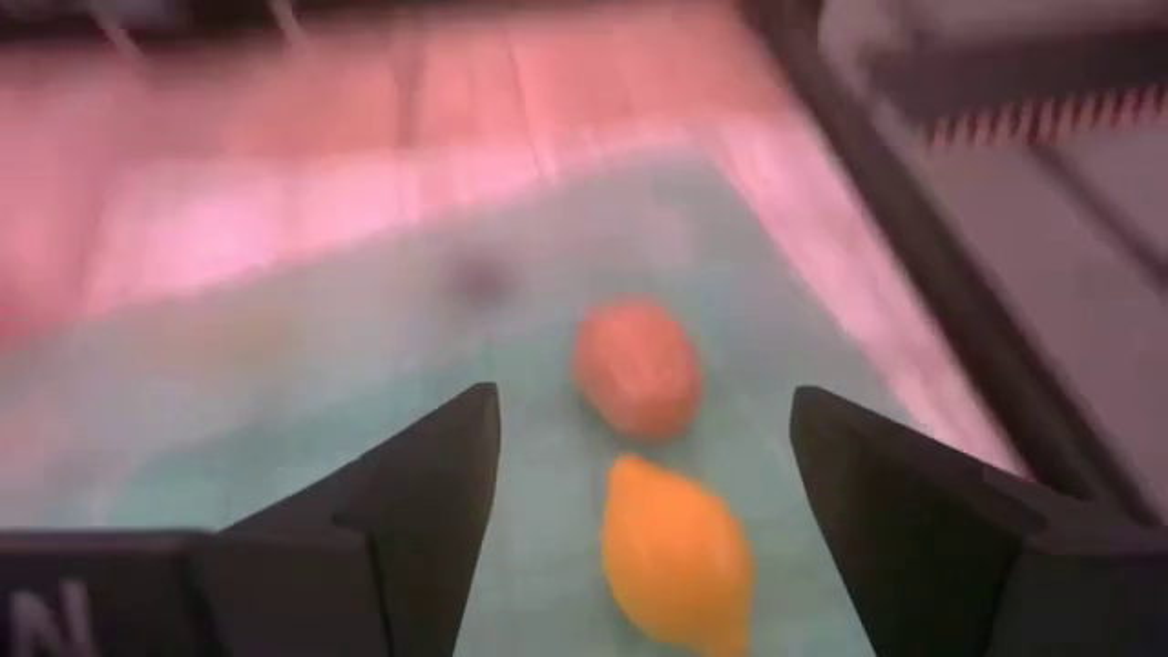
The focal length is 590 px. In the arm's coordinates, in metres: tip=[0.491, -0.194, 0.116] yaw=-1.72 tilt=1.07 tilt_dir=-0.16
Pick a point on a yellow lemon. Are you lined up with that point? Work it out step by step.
Yellow lemon: pixel (679, 552)
Going straight down, the gripper lands at: (614, 571)
Gap right in the image ≈ 0.018 m
Gap up in the image ≈ 0.002 m
Image right, in the arm's axes = (cos(yaw), sin(yaw)) = (cos(-1.72), sin(-1.72)) = (-0.149, -0.989)
Image up, in the arm's axes = (-sin(yaw), cos(yaw)) = (0.989, -0.149)
Move = gap right × image right + gap up × image up = 0.018 × (-0.149, -0.989) + 0.002 × (0.989, -0.149) = (-0.001, -0.018) m
Goal = tip + move = (0.491, -0.194) + (-0.001, -0.018) = (0.490, -0.212) m
Distance to move = √((-0.001)² + (-0.018)²) = 0.018 m
Lined up (within 0.02 m)? 0.018 < 0.02, so yes
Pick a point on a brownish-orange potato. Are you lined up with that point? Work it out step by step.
Brownish-orange potato: pixel (637, 365)
Going straight down, the gripper lands at: (614, 571)
Gap right in the image ≈ 0.009 m
Gap up in the image ≈ 0.065 m
Image right, in the arm's axes = (cos(yaw), sin(yaw)) = (cos(-1.72), sin(-1.72)) = (-0.149, -0.989)
Image up, in the arm's axes = (-sin(yaw), cos(yaw)) = (0.989, -0.149)
Move = gap right × image right + gap up × image up = 0.009 × (-0.149, -0.989) + 0.065 × (0.989, -0.149) = (0.063, -0.019) m
Goal = tip + move = (0.491, -0.194) + (0.063, -0.019) = (0.554, -0.213) m
Distance to move = √(0.063² + (-0.019)²) = 0.066 m
Lined up (within 0.02 m)? 0.066 ≥ 0.02, so no
